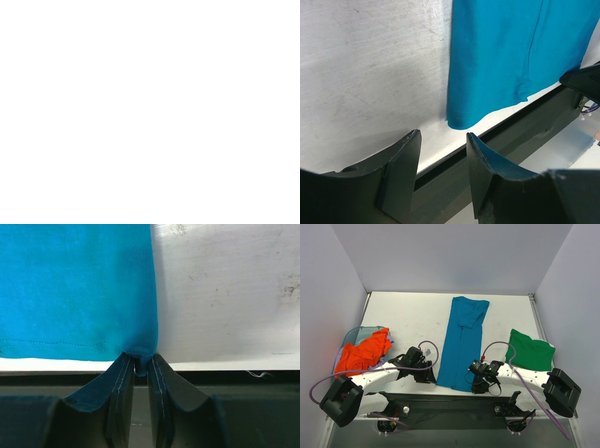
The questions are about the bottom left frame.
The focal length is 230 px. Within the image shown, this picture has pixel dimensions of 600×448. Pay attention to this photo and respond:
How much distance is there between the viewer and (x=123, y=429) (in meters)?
0.095

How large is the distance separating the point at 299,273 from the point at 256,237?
0.025 meters

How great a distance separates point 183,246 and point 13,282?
9.1 centimetres

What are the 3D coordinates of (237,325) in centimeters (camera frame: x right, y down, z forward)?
(4.4, -0.5, 11.9)

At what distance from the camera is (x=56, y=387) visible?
205mm

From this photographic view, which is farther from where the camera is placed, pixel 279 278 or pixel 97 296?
pixel 97 296

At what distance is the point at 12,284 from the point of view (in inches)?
4.81

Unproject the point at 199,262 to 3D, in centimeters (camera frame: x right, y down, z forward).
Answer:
(2.1, -3.1, 9.8)

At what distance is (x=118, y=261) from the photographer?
102mm

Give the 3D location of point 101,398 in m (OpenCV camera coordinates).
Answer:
(-0.016, 0.021, 0.078)

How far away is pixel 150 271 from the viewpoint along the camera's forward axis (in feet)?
0.335

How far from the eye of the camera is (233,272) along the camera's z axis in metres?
0.099

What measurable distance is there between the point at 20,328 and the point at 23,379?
0.082 m

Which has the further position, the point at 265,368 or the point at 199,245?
the point at 265,368

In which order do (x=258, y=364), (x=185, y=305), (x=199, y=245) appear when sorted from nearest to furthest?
(x=199, y=245), (x=185, y=305), (x=258, y=364)

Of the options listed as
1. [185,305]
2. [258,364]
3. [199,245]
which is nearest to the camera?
[199,245]

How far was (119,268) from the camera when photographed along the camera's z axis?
0.342ft

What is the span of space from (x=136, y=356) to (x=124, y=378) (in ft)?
0.128

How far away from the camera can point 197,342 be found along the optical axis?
0.133 m

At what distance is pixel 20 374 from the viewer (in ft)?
0.670

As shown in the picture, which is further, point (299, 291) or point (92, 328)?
point (92, 328)

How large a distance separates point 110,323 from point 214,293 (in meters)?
0.058

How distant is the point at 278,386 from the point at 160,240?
0.118m
